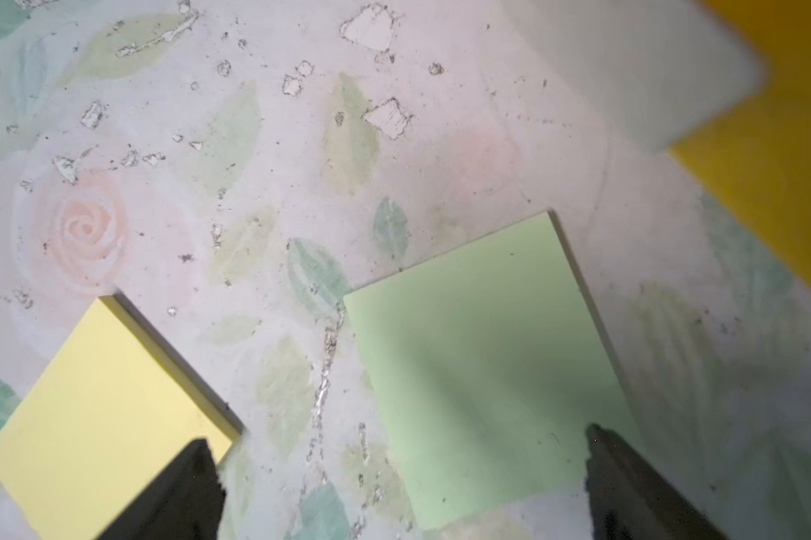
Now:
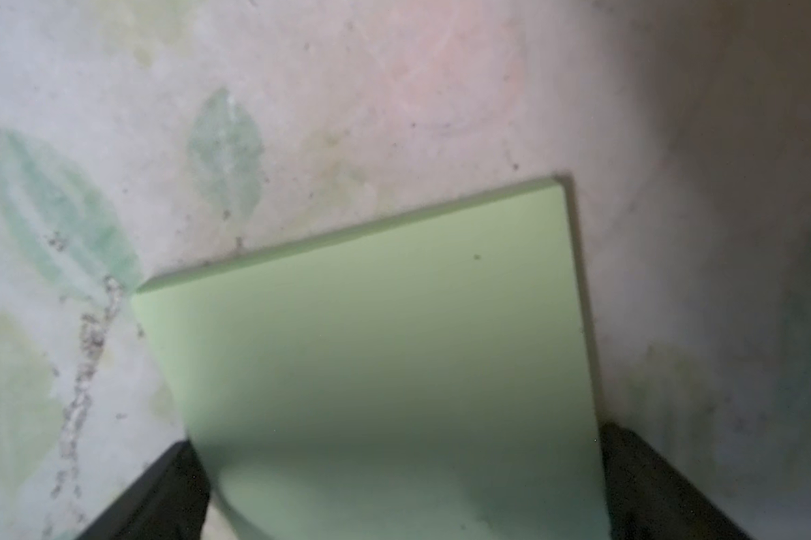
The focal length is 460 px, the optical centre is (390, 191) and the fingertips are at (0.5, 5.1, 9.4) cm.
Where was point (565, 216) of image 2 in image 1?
[552, 226]
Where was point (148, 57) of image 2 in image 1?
[354, 192]
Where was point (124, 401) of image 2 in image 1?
[347, 380]
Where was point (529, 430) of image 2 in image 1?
[569, 363]
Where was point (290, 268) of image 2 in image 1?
[427, 275]
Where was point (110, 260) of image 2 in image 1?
[339, 293]
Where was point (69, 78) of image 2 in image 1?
[321, 208]
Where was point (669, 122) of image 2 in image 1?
[599, 162]
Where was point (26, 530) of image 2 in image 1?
[291, 491]
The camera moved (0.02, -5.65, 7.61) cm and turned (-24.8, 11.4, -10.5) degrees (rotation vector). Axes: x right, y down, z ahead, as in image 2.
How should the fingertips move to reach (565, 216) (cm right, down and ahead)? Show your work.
In image 1: (552, 226)
Lens distortion: small
Corrected for the turn = (552, 226) rotated by (24.8, -11.4, 10.5) degrees = (469, 45)
Disparity in y = 45 - 216 = -171 px
Pixels from centre = 45 - 191 = -146 px
Depth = (focal length * move down - pixels from centre * move ahead) / disparity = (460 * (-5.65) - (-146) * 7.61) / (-171) = (-2599 - (-1111.06)) / (-171) = -1487.94 / (-171) = 8.7 cm
Right of the camera = (x - centre x) * depth / focal length = (565 - 390) * 8.7 / 460 = 3.3 cm
Down from the camera = (y - centre y) * depth / focal length = (216 - 191) * 8.7 / 460 = 0.5 cm
From the fingertips = (right, down, depth) - fingertips = (3.3, 0.5, 8.7) - (0.5, 5.1, 9.4) = (2.8, -4.6, -0.7) cm
Between the fingers? no
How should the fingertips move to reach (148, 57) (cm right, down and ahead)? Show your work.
In image 1: (354, 192)
Lens distortion: small
Corrected for the turn = (354, 192) rotated by (24.8, -11.4, 10.5) degrees = (270, -41)
Disparity in x = 270 - 148 = 122 px
Pixels from centre = 270 - 390 = -120 px
Depth = (focal length * move right - pixels from centre * move ahead) / disparity = (460 * 0.02 - (-120) * 7.61) / 122 = (9.2 - (-913.2)) / 122 = 922.4 / 122 = 7.6 cm
Right of the camera = (x - centre x) * depth / focal length = (148 - 390) * 7.6 / 460 = -4.0 cm
Down from the camera = (y - centre y) * depth / focal length = (57 - 191) * 7.6 / 460 = -2.2 cm
From the fingertips = (right, down, depth) - fingertips = (-4.0, -2.2, 7.6) - (0.5, 5.1, 9.4) = (-4.5, -7.3, -1.8) cm
Between the fingers? no
